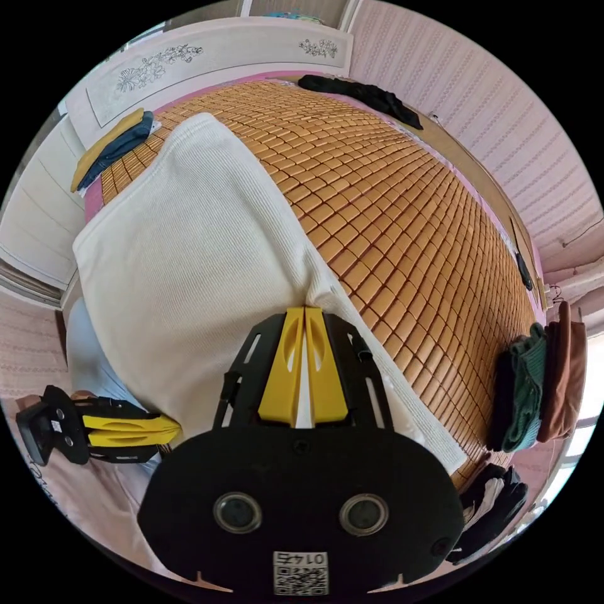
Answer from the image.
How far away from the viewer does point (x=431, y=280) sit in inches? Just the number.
9.9
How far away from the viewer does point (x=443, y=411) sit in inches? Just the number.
8.1
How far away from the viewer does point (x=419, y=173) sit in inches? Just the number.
12.8
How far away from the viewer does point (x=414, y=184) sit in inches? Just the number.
12.1
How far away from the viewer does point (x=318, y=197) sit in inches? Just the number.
9.7
